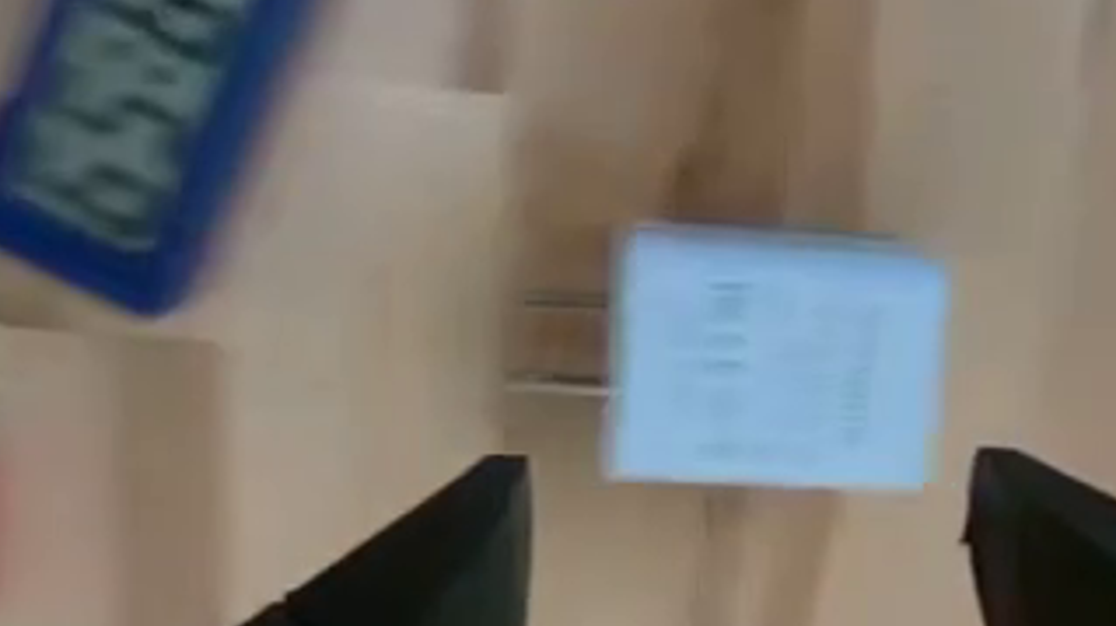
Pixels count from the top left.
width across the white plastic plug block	5 centimetres
